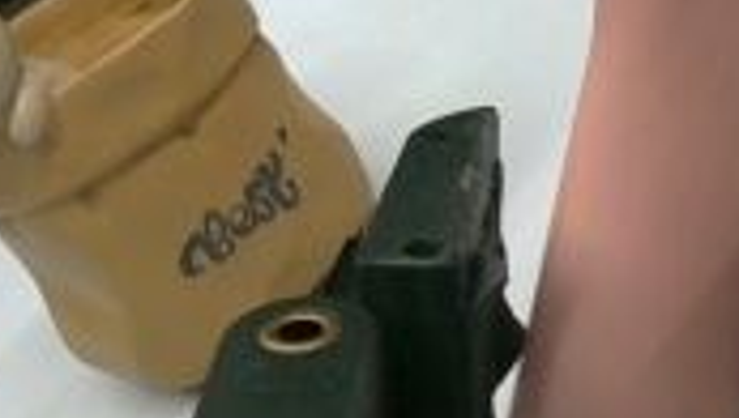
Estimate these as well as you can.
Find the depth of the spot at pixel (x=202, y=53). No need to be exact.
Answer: 21 cm
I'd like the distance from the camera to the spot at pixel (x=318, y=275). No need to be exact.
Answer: 24 cm
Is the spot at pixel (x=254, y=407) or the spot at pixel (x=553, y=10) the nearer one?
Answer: The spot at pixel (x=254, y=407)
